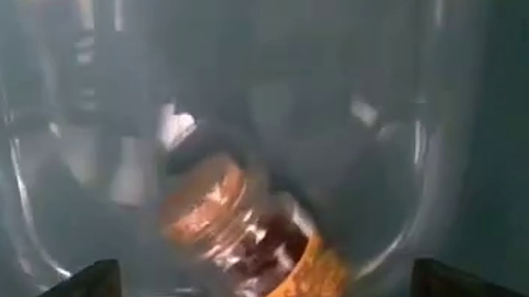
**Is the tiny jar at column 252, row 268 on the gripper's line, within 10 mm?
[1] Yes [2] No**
2

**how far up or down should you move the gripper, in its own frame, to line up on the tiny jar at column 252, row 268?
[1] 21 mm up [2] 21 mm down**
2

